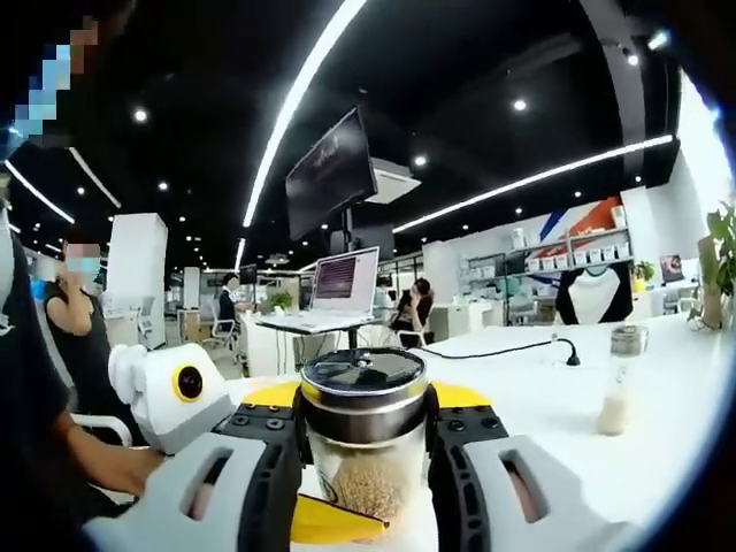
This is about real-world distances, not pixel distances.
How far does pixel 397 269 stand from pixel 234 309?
3.73 metres

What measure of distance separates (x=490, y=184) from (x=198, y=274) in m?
7.11

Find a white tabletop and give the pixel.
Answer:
(644,460)

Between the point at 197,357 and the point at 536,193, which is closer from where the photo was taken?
the point at 197,357

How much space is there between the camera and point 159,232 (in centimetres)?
346.2

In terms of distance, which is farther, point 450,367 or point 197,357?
point 450,367

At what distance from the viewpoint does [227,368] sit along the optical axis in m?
2.73

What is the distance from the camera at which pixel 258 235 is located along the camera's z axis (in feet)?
17.57

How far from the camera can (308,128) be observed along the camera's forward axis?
255.2 centimetres

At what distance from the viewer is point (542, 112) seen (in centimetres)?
184.8

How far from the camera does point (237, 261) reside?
583.3 cm

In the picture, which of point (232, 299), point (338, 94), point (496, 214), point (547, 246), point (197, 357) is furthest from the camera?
point (496, 214)

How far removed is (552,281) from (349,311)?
189.23 inches

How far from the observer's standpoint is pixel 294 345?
197.8cm

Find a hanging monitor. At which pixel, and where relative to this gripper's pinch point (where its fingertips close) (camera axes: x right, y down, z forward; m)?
(331,173), offset (-0.135, -0.426, 0.690)

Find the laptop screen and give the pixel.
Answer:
(344, 277)

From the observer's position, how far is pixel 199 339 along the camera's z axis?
156.91 inches

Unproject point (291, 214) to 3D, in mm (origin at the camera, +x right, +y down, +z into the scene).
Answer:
(-356, -292, 1098)

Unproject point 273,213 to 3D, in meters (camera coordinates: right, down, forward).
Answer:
(-1.942, -1.304, 4.708)

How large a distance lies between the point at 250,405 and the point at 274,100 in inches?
111.40
